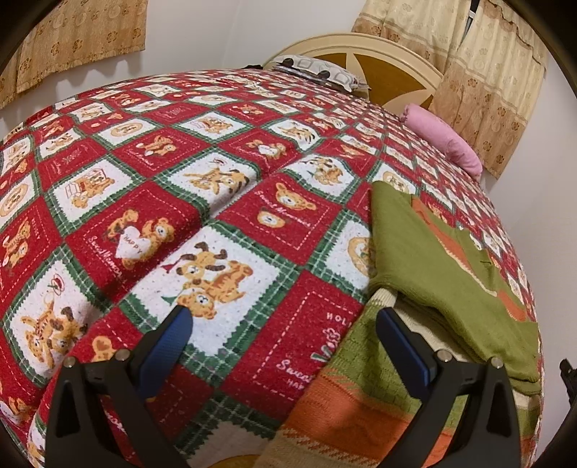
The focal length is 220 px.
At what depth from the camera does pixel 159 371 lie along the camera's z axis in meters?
0.067

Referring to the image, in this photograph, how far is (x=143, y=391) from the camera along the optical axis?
5.3 centimetres

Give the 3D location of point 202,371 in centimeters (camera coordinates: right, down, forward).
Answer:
(-3.7, 5.8, 8.6)

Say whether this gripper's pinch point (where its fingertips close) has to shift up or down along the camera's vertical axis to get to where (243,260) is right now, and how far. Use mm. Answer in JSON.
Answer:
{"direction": "up", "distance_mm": 26}

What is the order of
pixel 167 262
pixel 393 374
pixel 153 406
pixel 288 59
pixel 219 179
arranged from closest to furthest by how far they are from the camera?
pixel 153 406, pixel 393 374, pixel 167 262, pixel 219 179, pixel 288 59

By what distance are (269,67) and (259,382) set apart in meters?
1.849

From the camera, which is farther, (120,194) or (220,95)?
(220,95)

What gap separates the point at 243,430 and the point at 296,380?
3.7cm

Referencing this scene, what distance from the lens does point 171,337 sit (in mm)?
80

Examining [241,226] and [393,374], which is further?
[241,226]

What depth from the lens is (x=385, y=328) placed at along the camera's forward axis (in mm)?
95

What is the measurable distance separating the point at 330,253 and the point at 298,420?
4.55 inches

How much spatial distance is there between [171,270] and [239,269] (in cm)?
4.2

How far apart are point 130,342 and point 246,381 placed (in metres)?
0.061

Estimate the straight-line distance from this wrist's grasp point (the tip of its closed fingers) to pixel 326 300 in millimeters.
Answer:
27

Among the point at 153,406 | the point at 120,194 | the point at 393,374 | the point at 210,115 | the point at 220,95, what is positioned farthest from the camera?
the point at 220,95

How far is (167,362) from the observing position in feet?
0.243

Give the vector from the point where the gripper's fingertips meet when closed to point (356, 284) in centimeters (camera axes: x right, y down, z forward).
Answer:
(5.2, -0.8, 1.6)

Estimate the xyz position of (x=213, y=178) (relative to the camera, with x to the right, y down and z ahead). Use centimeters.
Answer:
(-6.3, -6.3, 19.0)

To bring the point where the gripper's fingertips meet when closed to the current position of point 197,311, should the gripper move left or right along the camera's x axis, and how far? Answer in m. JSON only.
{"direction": "left", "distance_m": 0.044}

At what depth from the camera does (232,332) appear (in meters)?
0.104

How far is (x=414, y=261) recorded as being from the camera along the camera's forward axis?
150 mm

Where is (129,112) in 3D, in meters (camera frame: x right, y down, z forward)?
(-0.270, -0.239, 0.267)

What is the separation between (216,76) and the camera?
0.590m

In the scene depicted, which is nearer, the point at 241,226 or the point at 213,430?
the point at 213,430

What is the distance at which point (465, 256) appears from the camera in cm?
22.9

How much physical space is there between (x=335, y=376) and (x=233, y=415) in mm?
51
